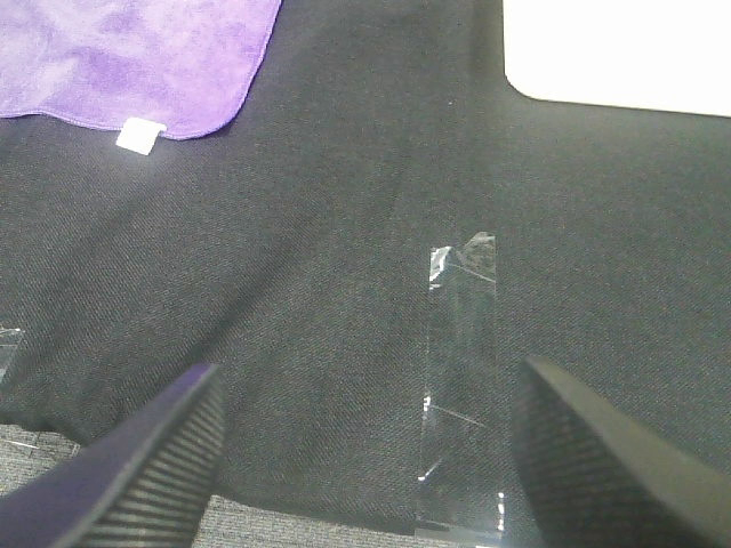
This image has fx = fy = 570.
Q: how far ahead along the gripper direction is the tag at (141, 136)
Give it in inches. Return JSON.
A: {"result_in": 14.0}
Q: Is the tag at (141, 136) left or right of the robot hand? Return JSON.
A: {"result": "left"}
